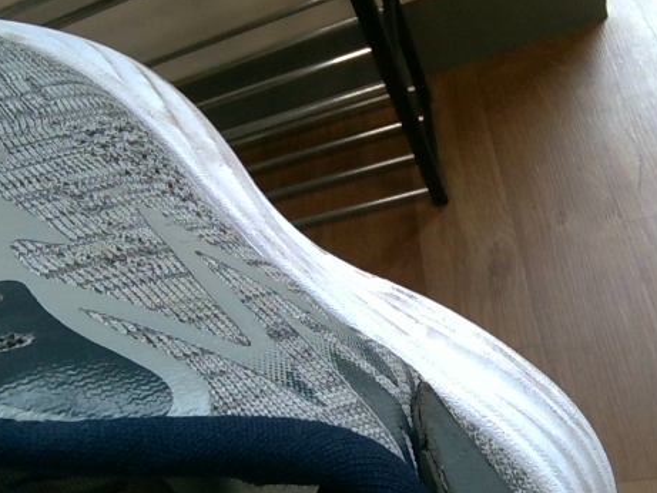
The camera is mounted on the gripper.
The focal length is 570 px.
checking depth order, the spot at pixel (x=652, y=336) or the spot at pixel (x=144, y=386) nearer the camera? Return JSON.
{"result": "spot at pixel (x=144, y=386)"}

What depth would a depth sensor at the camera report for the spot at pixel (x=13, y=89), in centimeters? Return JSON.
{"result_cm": 15.9}

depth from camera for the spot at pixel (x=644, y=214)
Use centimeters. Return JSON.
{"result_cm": 57.8}

